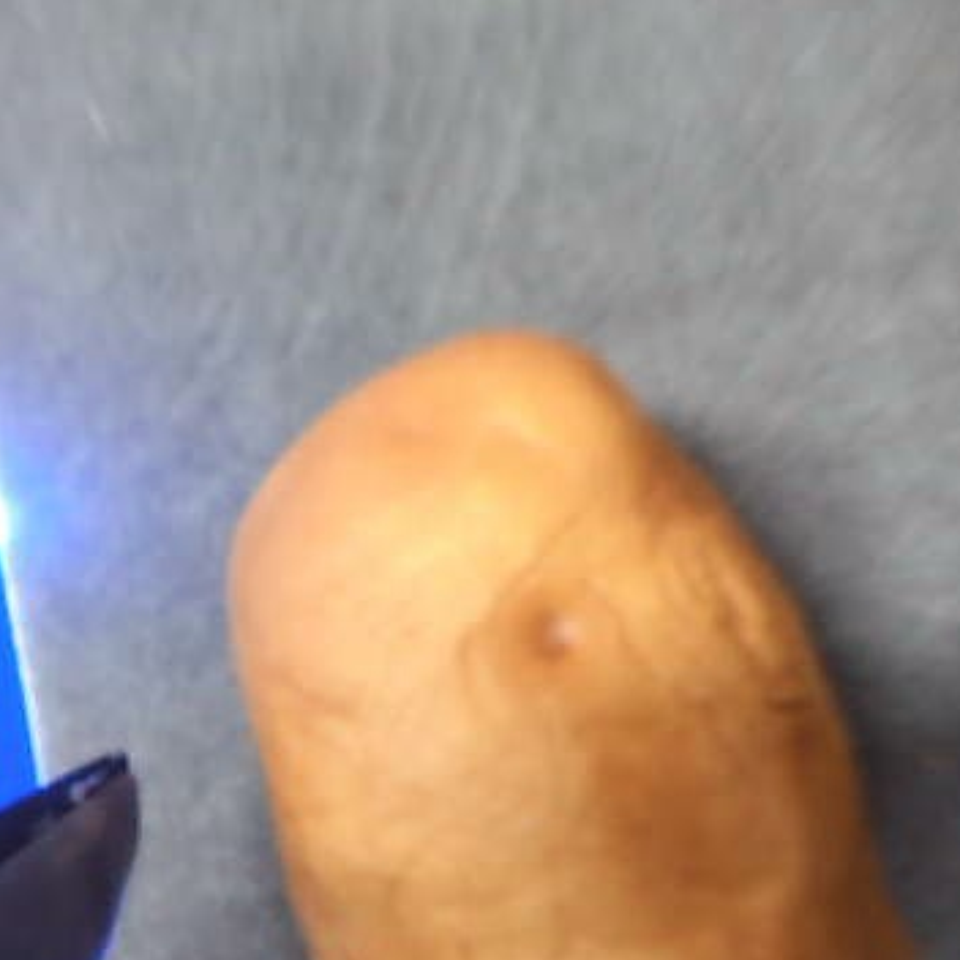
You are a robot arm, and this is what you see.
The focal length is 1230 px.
Please say distance from gripper finger tip until the potato. Report lengths in millimetres. Just the number.
Answer: 29
